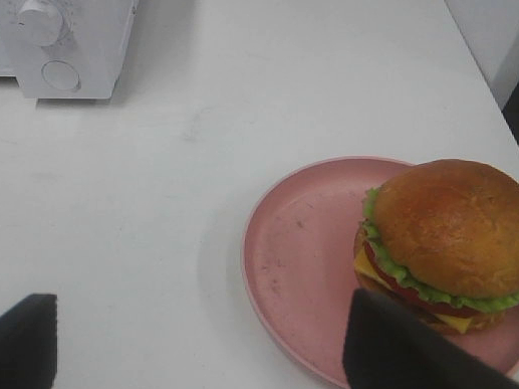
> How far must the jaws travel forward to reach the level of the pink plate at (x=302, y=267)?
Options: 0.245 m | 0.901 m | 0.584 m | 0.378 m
0.245 m
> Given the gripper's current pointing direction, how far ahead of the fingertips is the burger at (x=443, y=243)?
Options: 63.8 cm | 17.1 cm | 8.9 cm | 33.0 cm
17.1 cm
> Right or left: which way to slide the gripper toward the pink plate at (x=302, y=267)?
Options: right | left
right
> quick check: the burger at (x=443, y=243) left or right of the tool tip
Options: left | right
right
